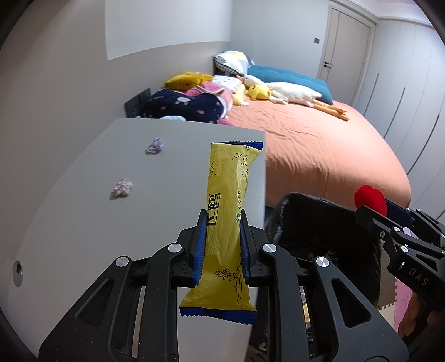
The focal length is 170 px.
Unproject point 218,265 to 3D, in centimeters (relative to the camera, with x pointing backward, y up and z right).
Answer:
(-9.0, -5.0, -0.3)

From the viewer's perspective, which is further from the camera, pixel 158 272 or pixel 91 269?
pixel 91 269

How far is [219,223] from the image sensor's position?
10.3 cm

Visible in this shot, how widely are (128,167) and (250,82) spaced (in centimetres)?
150.4

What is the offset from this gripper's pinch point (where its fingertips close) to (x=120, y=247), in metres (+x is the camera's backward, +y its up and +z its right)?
(-0.083, -0.072, -0.157)

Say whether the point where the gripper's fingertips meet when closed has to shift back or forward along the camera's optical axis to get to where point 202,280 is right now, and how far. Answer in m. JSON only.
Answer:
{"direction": "back", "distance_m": 0.044}

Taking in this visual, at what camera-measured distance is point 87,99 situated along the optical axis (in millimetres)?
331

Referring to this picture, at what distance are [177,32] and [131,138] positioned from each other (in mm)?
738

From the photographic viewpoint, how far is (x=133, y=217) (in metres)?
0.252

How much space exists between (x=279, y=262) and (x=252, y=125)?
1044mm

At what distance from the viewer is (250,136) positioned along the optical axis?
0.432m

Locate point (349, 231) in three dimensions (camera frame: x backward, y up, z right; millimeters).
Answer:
(-391, -159, 369)

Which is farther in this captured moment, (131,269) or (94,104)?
(94,104)

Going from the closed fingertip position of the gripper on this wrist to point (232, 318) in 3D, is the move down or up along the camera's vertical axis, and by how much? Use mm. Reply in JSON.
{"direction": "down", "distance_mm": 47}

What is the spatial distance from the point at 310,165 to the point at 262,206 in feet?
2.326

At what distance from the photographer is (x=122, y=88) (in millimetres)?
463

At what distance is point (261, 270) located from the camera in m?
0.068

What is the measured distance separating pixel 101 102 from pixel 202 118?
13.52 inches

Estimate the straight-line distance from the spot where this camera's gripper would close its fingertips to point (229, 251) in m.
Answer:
0.038

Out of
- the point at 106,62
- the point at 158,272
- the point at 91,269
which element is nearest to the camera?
the point at 158,272

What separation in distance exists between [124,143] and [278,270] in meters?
0.456

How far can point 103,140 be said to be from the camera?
405mm

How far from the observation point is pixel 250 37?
2039 mm

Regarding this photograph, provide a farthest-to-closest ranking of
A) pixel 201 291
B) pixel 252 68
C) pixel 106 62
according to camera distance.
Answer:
pixel 252 68 > pixel 106 62 > pixel 201 291

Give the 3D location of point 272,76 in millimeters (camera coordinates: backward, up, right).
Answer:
(-1564, 1078, 524)

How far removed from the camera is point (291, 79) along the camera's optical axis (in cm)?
154.1
